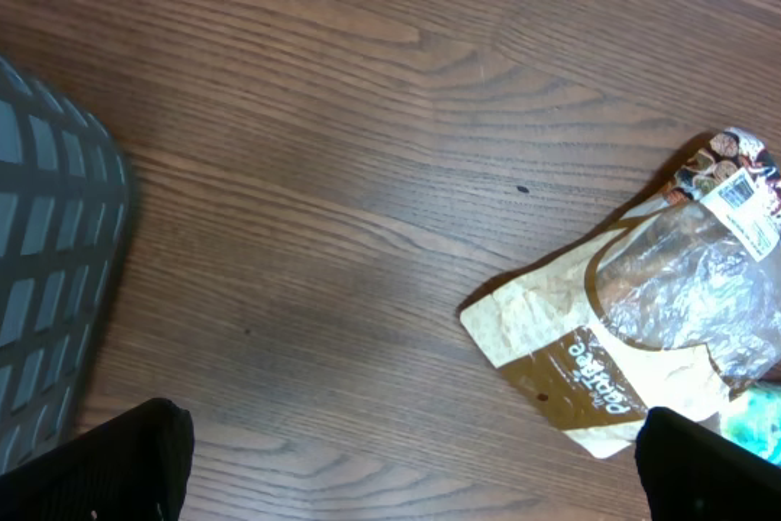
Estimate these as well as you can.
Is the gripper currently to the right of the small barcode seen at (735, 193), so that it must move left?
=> no
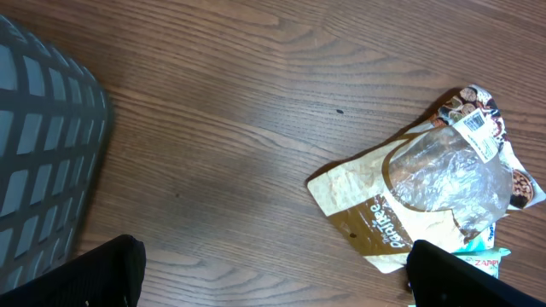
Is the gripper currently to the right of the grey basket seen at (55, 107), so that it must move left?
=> yes
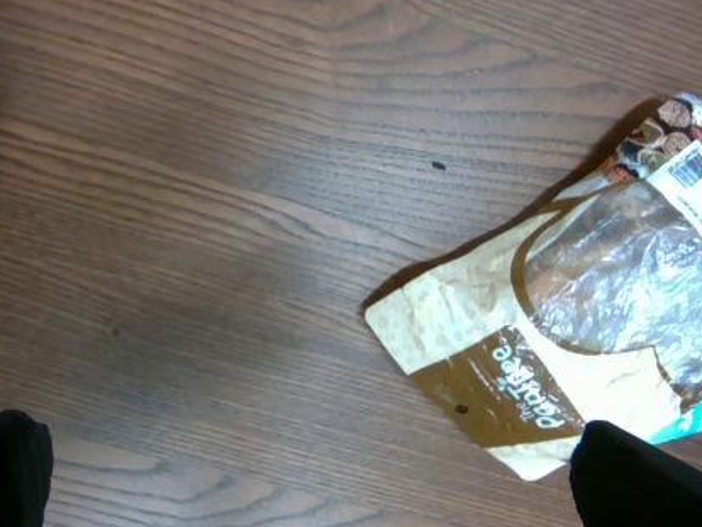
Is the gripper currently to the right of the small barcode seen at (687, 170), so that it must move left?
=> no
